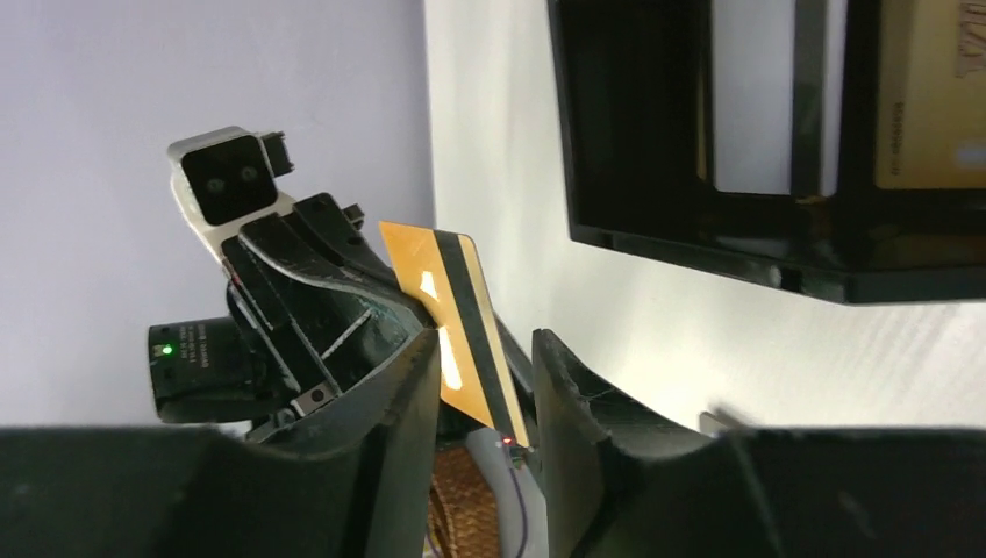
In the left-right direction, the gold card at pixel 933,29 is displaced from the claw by 5.6 inches to the right.
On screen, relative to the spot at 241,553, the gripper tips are higher.
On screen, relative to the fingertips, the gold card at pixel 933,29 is higher.
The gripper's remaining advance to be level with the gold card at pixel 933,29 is 3.2 inches.
